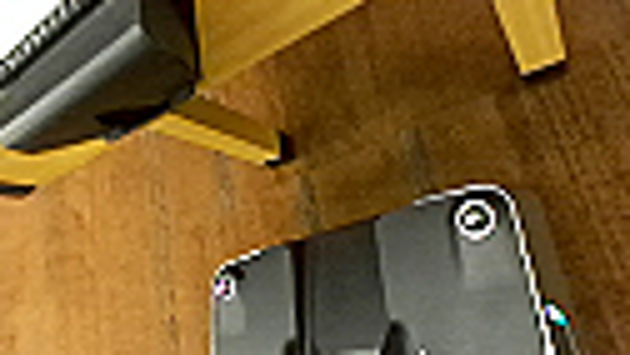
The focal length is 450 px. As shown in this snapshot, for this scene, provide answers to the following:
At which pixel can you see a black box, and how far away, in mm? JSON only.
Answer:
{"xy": [87, 47], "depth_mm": 359}

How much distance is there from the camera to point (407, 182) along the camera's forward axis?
1038mm

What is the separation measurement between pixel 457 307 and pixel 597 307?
320 millimetres

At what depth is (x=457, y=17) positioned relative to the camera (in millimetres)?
1038

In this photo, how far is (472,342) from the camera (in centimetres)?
60.7

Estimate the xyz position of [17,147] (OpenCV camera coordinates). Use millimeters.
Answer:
(-279, -28, 446)

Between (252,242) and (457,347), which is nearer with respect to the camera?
(457,347)

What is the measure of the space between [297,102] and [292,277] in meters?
0.619

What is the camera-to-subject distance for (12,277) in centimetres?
233.7

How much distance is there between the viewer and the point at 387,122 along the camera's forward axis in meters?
1.102

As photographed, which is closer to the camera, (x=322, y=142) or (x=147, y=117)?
(x=147, y=117)

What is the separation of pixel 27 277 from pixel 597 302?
2395 mm

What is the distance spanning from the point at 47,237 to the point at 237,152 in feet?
4.956

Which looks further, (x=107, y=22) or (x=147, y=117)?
(x=147, y=117)

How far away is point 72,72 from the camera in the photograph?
1.214 ft

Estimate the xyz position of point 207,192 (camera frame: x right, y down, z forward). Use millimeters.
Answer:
(-346, 50, 1491)

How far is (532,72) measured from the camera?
0.902m

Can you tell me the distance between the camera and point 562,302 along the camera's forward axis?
0.629 metres
